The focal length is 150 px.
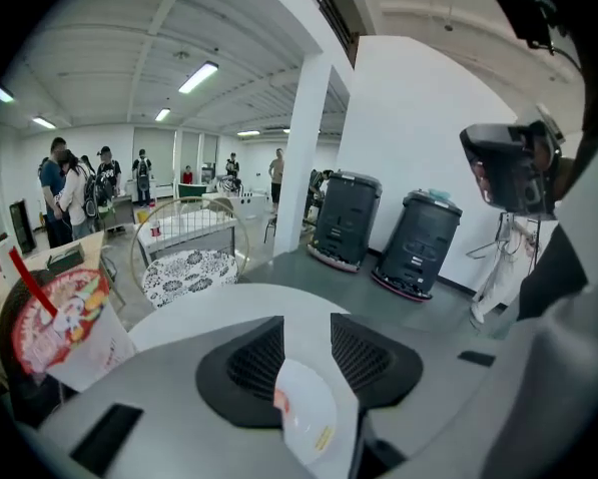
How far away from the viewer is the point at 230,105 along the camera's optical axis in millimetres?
2736

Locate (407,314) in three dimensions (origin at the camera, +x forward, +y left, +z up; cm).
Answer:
(114.8, -100.9, -70.7)

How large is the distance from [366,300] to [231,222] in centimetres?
137.0

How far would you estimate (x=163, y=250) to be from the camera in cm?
71.4

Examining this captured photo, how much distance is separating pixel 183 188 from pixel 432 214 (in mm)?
5453

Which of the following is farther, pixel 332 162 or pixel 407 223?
pixel 332 162

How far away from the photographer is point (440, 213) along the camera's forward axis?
1026mm

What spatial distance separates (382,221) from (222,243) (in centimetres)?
206.7

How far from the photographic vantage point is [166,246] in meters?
0.720

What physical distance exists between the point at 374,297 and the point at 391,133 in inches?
83.15

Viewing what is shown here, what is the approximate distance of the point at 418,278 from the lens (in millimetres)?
1273

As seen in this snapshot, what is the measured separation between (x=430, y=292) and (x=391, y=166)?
1.752 meters

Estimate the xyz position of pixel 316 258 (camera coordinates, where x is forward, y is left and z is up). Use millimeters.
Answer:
(1873, -213, -234)

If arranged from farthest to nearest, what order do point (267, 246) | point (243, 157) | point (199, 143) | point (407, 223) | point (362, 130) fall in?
point (243, 157), point (199, 143), point (267, 246), point (362, 130), point (407, 223)

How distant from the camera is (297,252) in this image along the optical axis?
6.351ft

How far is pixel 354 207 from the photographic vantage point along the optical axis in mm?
1475

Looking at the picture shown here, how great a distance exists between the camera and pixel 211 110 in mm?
2889

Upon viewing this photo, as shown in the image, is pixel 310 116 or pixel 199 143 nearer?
pixel 310 116

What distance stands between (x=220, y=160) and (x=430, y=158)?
20.724ft

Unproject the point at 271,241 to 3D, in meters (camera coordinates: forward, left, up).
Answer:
(2.798, 0.505, -0.029)

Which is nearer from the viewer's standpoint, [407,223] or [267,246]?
[407,223]

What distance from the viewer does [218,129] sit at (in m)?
4.288

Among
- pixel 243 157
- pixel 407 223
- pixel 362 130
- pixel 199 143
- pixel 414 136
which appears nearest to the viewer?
pixel 407 223
